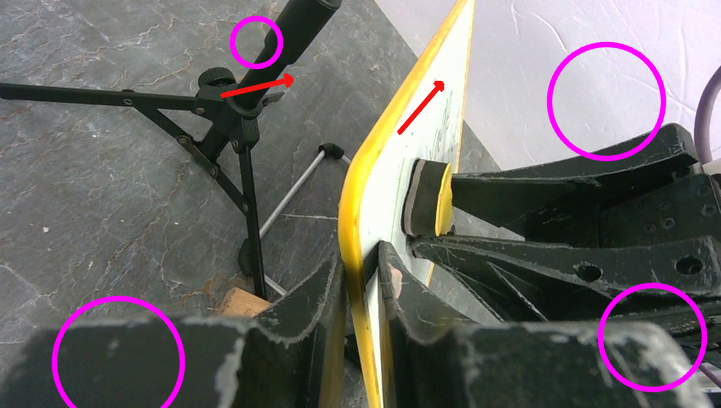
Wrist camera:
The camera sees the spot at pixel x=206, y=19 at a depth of 12.5 inches.
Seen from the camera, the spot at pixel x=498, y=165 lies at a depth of 24.2 inches.
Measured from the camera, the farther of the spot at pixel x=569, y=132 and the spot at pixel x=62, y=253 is the spot at pixel x=569, y=132.
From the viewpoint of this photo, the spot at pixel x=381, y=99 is 17.8 inches away.
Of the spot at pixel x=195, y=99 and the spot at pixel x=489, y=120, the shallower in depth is the spot at pixel x=195, y=99.
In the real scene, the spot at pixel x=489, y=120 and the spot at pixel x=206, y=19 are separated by 17.8 inches, point to point.
